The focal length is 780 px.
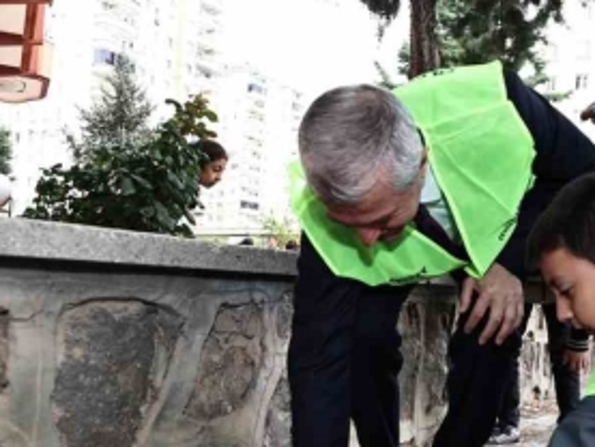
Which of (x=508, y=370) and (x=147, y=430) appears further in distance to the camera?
(x=508, y=370)

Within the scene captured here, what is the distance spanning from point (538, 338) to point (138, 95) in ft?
70.2

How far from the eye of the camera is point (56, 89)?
4711cm

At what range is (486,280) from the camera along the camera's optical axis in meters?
1.97

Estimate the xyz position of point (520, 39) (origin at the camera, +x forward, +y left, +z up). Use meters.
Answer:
(6.25, -1.75, 1.40)

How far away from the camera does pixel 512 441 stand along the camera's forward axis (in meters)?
3.45

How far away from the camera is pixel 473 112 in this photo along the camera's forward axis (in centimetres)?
194

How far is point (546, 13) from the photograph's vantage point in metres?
6.08

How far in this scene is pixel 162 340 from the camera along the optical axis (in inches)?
70.3

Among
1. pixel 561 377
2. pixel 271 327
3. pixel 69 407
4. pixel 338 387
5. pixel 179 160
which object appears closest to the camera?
pixel 69 407

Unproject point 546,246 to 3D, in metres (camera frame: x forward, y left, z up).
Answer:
(1.44, -0.46, -0.05)

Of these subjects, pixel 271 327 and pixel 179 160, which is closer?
pixel 271 327

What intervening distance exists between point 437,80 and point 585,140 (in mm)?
474

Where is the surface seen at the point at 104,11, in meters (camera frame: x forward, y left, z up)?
(58.52, 13.84, 14.85)

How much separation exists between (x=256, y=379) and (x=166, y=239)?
571mm

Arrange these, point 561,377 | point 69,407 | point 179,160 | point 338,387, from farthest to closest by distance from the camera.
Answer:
point 179,160 > point 561,377 > point 338,387 > point 69,407

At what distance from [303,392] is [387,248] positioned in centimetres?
42

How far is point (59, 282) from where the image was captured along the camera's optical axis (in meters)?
1.54

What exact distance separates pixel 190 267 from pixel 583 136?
3.68ft

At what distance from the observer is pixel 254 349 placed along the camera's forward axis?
2132 millimetres

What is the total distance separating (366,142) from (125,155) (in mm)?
2141

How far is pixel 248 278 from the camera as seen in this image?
211cm

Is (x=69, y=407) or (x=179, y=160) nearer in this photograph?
(x=69, y=407)
